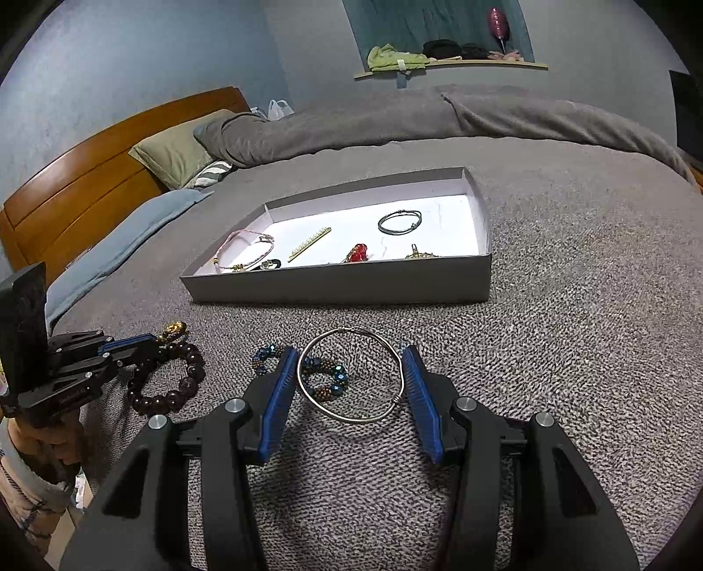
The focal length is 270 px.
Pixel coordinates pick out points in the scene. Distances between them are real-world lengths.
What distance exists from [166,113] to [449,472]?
174.3 centimetres

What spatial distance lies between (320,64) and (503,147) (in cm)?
218.8

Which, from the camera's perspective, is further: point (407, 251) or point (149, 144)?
point (149, 144)

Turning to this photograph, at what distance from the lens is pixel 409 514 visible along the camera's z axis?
3.07 inches

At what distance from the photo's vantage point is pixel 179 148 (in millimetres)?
955

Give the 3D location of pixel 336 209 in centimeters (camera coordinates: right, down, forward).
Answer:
(-1.6, -10.5, 35.4)

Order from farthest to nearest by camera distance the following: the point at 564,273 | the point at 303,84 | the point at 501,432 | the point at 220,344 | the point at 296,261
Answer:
the point at 303,84 → the point at 296,261 → the point at 220,344 → the point at 564,273 → the point at 501,432

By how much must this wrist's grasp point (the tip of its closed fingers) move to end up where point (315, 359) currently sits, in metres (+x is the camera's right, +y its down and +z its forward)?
(-0.021, 0.005, 0.027)

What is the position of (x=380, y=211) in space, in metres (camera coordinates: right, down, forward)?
(0.038, -0.090, 0.311)

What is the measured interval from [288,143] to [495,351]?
3.162ft

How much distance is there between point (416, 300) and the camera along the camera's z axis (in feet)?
0.561

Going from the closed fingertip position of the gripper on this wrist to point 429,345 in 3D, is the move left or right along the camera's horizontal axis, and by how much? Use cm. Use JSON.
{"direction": "right", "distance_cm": 4.4}

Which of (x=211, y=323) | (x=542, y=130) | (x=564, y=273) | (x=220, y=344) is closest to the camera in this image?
(x=564, y=273)

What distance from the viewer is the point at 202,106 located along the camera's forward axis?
1.199 metres

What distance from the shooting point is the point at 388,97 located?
98.2 centimetres

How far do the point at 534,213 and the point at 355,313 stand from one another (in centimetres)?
21.0

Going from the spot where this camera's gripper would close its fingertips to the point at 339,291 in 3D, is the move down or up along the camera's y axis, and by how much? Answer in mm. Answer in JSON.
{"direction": "up", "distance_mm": 34}

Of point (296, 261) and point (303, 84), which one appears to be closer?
point (296, 261)

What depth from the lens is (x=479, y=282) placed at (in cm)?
14.8

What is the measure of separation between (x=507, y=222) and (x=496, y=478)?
0.235 metres

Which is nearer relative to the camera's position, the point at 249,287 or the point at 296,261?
the point at 249,287

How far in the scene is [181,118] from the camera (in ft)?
3.582

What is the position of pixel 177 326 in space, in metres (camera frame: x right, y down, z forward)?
(-0.161, 0.036, 0.218)

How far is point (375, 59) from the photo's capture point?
1.602 metres

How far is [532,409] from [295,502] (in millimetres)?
115

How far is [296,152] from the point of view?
0.841 m

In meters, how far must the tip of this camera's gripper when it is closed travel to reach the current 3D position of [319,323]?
0.059
